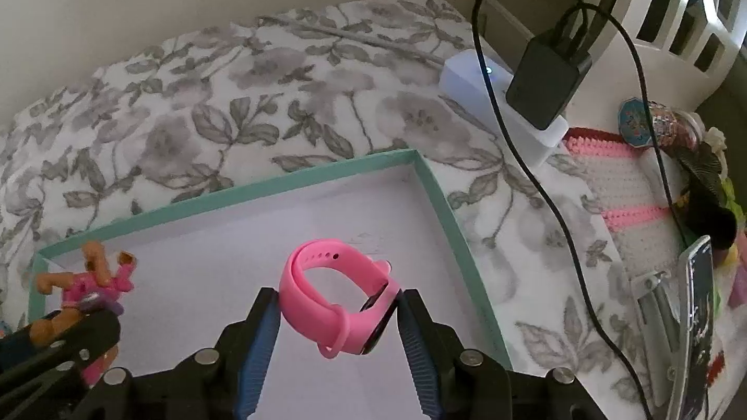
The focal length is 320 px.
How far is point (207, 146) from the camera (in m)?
0.236
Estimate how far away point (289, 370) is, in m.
0.158
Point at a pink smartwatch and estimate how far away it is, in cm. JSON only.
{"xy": [336, 330], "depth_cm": 9.8}
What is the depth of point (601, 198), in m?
0.214
